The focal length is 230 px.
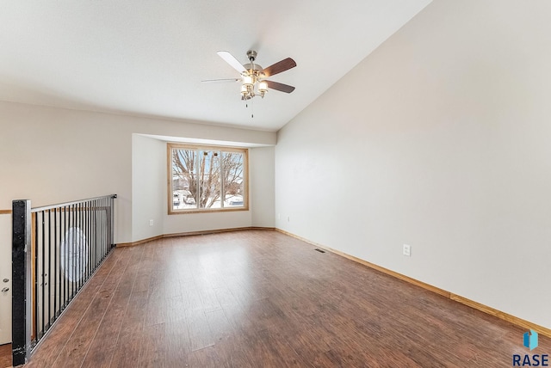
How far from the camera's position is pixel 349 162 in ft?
11.8

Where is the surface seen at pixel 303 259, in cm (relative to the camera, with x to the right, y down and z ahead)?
(45, 120, 360)

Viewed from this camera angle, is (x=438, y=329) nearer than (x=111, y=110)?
Yes

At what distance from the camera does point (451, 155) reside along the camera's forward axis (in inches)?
92.6

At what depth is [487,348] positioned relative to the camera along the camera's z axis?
162cm

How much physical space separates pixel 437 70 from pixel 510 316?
2.46 meters

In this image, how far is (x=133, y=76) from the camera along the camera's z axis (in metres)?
3.20

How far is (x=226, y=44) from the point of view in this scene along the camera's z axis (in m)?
2.77

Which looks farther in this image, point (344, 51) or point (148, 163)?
point (148, 163)

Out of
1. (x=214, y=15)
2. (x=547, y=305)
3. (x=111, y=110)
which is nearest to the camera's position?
(x=547, y=305)

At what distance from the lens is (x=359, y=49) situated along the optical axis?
3141mm

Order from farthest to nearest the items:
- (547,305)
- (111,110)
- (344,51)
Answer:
(111,110)
(344,51)
(547,305)

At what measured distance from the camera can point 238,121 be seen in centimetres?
498

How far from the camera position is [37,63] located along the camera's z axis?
2805mm

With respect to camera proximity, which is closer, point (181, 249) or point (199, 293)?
point (199, 293)

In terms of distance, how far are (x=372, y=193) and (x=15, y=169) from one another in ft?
18.5

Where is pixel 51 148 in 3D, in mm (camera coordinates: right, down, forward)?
(-3831, -610, 3844)

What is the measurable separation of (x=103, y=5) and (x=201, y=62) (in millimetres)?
1103

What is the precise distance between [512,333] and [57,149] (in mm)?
6278

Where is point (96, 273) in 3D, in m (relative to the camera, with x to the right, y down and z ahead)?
(-2.37, 1.19, 2.98)

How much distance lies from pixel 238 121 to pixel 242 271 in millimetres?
3232

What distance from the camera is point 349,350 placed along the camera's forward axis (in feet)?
5.24

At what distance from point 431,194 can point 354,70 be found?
2192 millimetres
